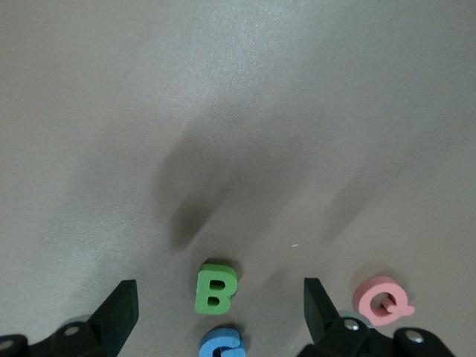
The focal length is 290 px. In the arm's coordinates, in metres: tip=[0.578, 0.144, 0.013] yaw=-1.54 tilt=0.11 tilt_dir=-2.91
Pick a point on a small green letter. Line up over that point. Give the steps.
Small green letter: pixel (217, 284)
Spot straight below the gripper: (221, 270)
Offset right in the picture: about -0.002 m
Offset up in the picture: about -0.013 m
Picture right, in the arm's axes = (cos(yaw), sin(yaw)) = (cos(-1.54), sin(-1.54)) = (0.031, -1.000)
Picture up, in the arm's axes = (-sin(yaw), cos(yaw)) = (1.000, 0.031)
Move = offset right * picture right + offset up * picture up = -0.002 * (0.031, -1.000) + (-0.013) * (1.000, 0.031) = (-0.013, 0.002) m
New position = tip + move = (0.578, 0.144) + (-0.013, 0.002) = (0.565, 0.146) m
Length of the move = sqrt((-0.013)^2 + 0.002^2) = 0.013 m
Lined up before moving (within 0.02 m)? 0.013 < 0.02, so yes
